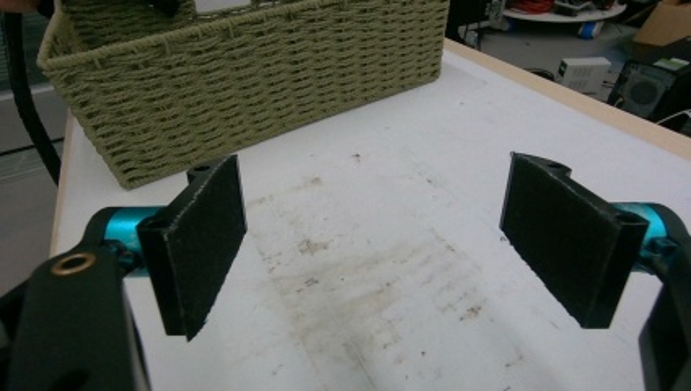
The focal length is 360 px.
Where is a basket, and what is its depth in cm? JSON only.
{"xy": [246, 74], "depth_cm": 32.7}
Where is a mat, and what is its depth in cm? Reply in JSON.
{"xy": [391, 269], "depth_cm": 24.4}
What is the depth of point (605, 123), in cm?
37.7
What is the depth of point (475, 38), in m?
2.39
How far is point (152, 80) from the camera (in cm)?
28.7
